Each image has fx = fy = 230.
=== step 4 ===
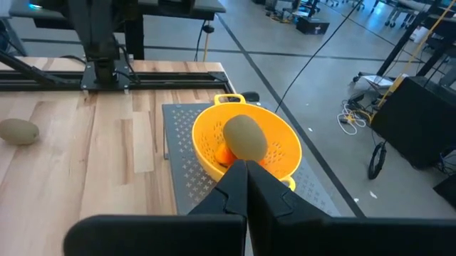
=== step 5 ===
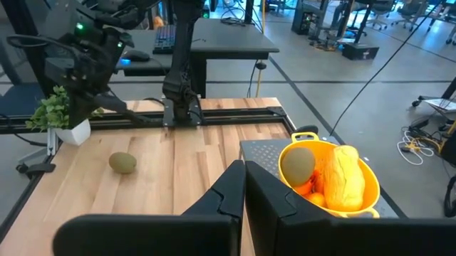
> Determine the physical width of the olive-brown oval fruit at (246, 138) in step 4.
Around 7.1 cm.
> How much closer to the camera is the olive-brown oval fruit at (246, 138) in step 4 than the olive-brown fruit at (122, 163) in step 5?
28.4 cm.
